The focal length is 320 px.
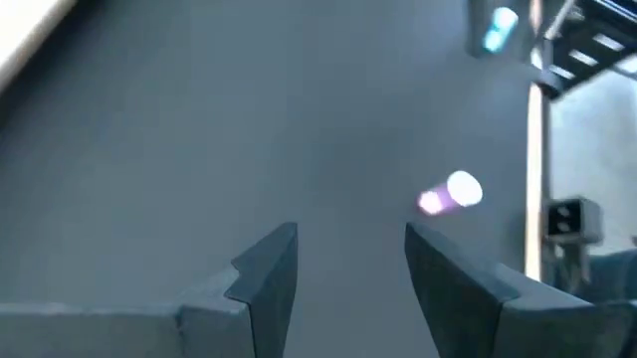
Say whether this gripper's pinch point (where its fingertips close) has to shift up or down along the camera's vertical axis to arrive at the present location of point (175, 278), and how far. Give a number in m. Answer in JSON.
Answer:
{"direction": "down", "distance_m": 0.056}

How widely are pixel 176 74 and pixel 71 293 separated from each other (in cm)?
20.0

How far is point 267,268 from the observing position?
71mm

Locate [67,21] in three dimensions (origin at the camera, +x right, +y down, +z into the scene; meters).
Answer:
(-0.228, -0.144, 0.286)

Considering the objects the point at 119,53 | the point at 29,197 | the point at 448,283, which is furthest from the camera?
the point at 119,53

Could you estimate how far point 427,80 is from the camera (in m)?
0.39

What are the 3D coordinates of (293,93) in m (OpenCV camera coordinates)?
(-0.029, -0.090, 0.331)

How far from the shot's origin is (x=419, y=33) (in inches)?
16.19

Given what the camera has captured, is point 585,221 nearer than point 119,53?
No

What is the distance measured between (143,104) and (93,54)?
2.55 inches

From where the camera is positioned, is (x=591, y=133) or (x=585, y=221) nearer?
(x=585, y=221)

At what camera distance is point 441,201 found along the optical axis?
0.30 m

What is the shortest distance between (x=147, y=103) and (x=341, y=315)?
252mm

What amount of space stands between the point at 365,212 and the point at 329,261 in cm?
6.0

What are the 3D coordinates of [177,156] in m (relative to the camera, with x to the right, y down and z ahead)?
(-0.124, -0.022, 0.278)

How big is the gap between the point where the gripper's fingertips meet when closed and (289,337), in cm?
18.7

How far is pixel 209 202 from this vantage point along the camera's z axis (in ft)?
0.90

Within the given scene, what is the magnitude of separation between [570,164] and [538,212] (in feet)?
5.44

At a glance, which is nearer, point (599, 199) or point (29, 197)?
point (29, 197)

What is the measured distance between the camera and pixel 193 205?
0.884 feet

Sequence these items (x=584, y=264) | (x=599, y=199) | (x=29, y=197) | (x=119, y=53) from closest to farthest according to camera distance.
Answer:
(x=29, y=197)
(x=119, y=53)
(x=584, y=264)
(x=599, y=199)

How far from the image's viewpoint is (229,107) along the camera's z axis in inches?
12.05

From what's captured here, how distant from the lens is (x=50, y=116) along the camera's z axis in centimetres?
25.8

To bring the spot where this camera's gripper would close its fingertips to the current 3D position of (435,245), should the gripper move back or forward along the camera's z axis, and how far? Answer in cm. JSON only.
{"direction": "back", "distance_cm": 2.5}

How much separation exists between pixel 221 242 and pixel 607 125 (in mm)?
2390

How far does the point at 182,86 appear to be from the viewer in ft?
0.98

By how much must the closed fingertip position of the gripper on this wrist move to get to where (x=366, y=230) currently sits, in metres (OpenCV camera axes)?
(0.033, 0.027, 0.198)
